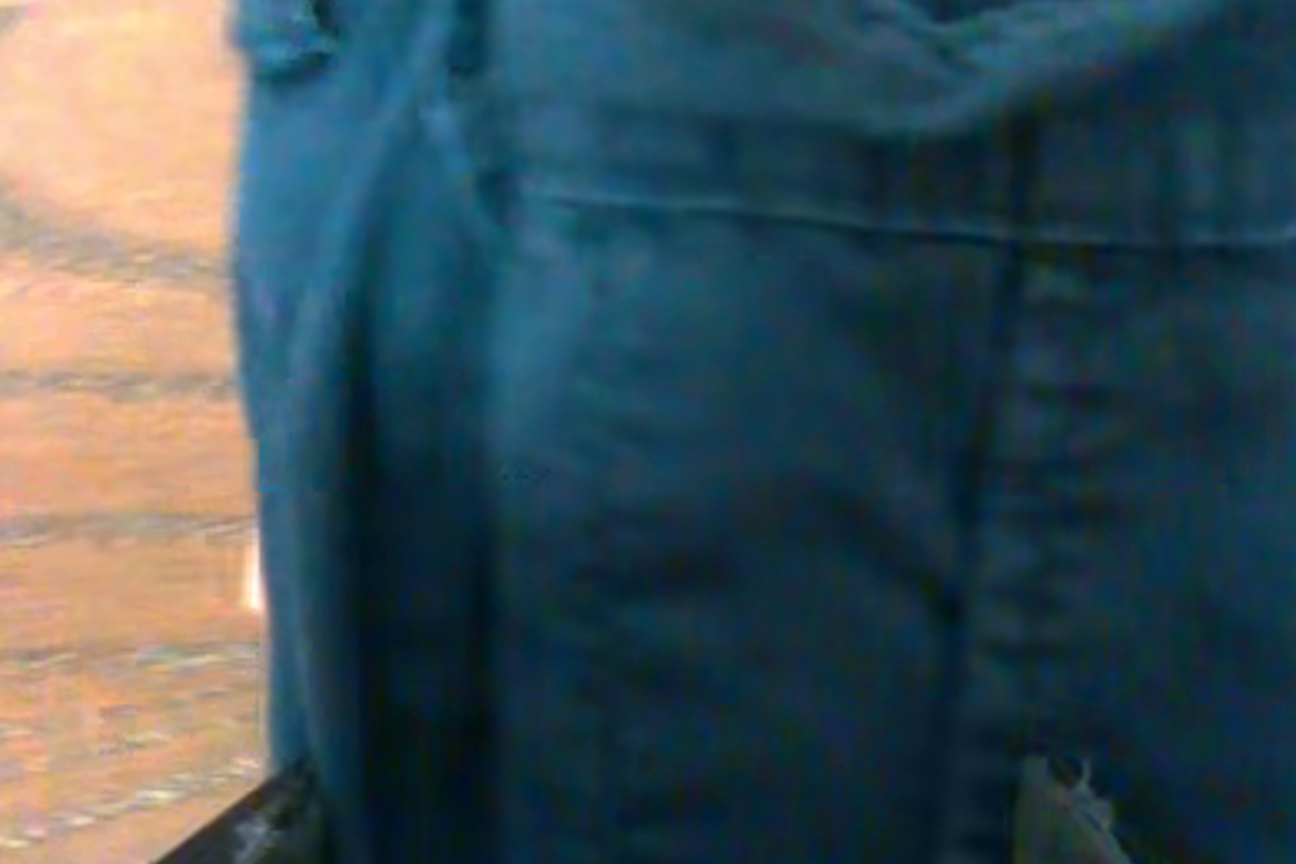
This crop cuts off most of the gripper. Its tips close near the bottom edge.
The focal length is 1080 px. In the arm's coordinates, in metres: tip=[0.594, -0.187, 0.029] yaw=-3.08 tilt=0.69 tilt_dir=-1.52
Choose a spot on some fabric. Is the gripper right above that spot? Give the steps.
Fabric: at (991, 284)
Spot straight below the gripper: (672, 843)
Gap right in the picture ~ 0.027 m
Gap up in the picture ~ 0.046 m
Picture right, in the arm's axes = (cos(yaw), sin(yaw)) = (cos(-3.08), sin(-3.08)) = (-0.998, -0.062)
Picture up, in the arm's axes = (-sin(yaw), cos(yaw)) = (0.062, -0.998)
Move = gap right * picture right + gap up * picture up = 0.027 * (-0.998, -0.062) + 0.046 * (0.062, -0.998) = (-0.024, -0.048) m
Goal = tip + move = (0.594, -0.187) + (-0.024, -0.048) = (0.570, -0.235) m
Distance to move = sqrt((-0.024)**2 + (-0.048)**2) = 0.054 m
Lined up (within 0.02 m)? 0.054 >= 0.02, so no
